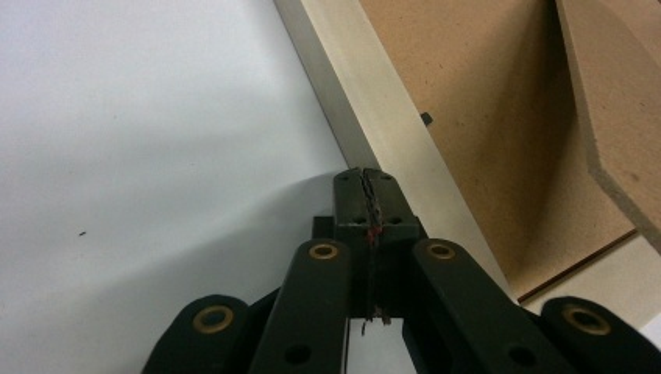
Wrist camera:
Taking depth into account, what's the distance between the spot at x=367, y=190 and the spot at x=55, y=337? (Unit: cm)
8.8cm
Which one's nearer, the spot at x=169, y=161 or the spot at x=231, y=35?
The spot at x=169, y=161
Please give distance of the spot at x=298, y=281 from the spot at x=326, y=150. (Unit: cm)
6.0cm
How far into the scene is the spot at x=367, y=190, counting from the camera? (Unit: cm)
9.2cm
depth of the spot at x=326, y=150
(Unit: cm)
11.5cm
